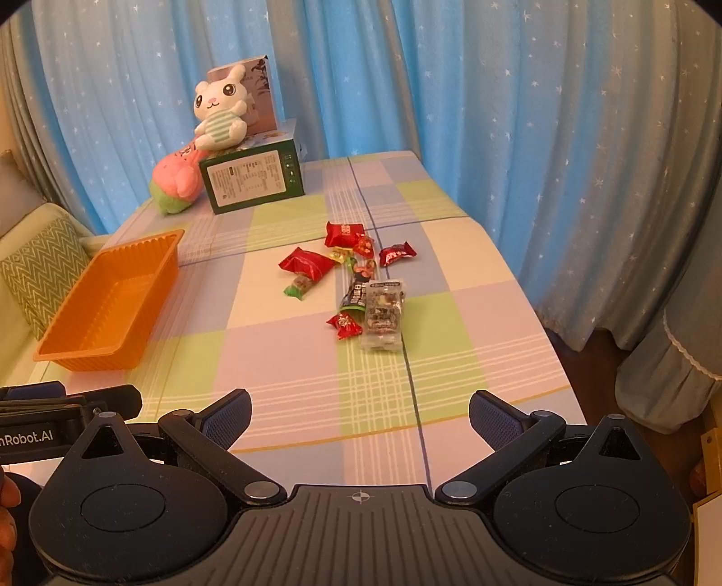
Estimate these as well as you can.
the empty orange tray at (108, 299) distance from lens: 50.4 cm
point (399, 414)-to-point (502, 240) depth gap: 73.9 cm
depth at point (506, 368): 33.5 cm
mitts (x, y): not in view
